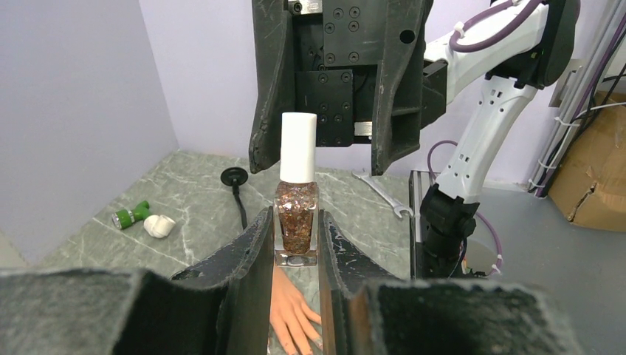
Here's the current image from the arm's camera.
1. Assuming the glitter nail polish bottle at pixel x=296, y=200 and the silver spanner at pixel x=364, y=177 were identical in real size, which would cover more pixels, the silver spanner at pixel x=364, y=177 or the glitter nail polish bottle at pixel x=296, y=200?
the glitter nail polish bottle
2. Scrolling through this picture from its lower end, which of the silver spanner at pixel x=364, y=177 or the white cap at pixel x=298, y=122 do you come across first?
the silver spanner
